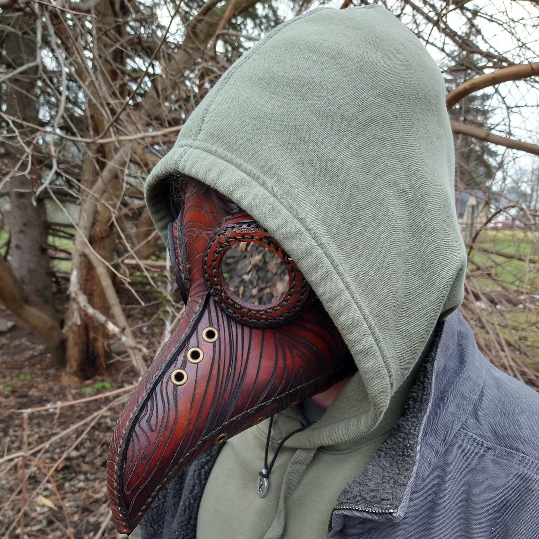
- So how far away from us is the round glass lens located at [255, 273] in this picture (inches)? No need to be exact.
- roughly 19 in
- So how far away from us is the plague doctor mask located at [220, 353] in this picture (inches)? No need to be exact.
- roughly 18 in
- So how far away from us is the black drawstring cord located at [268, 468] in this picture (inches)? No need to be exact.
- roughly 22 in
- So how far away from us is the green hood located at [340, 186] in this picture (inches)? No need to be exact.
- roughly 18 in
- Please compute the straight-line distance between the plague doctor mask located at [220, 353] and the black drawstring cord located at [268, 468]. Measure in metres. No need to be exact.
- roughly 0.15 m
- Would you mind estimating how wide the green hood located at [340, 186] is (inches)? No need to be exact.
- roughly 12 in
